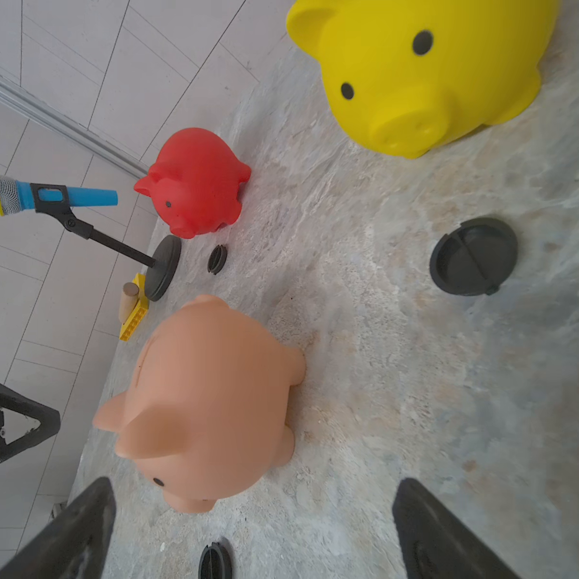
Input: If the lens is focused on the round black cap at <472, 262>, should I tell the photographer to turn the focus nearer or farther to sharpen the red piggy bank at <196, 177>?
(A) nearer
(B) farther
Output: B
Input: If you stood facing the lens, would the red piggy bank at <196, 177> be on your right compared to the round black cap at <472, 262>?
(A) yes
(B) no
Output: A
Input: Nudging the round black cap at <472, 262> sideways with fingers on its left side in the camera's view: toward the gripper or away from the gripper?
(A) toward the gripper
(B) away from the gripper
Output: B
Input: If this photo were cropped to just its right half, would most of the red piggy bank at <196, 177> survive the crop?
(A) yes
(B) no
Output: B
